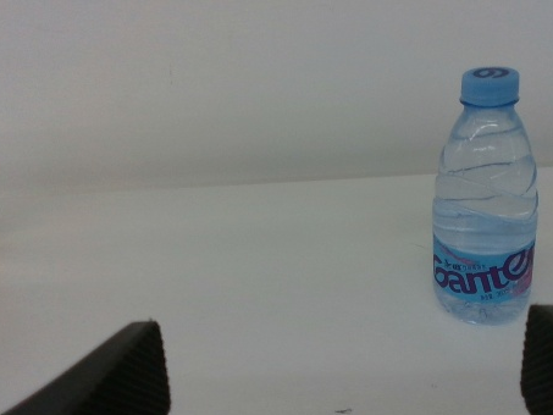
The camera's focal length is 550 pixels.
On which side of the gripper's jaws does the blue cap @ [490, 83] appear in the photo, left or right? right
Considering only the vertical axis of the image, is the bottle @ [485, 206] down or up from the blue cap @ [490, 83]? down
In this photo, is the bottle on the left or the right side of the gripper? right
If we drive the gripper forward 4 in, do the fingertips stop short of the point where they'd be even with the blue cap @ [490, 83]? Yep
